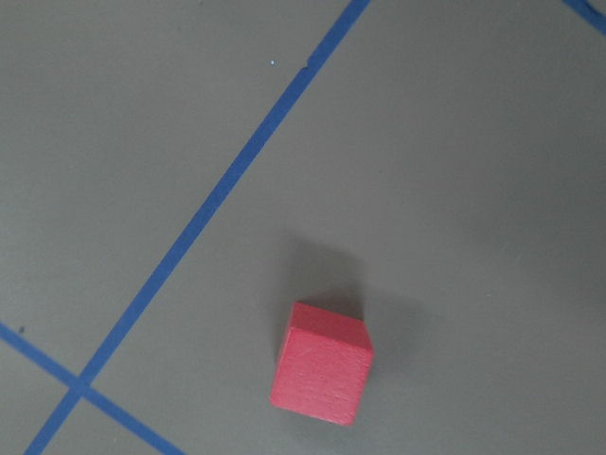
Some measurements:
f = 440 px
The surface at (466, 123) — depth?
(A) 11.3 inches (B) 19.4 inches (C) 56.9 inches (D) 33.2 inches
A
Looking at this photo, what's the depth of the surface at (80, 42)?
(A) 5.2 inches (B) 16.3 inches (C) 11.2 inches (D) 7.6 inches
C
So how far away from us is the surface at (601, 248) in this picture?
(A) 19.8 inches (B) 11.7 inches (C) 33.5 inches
B
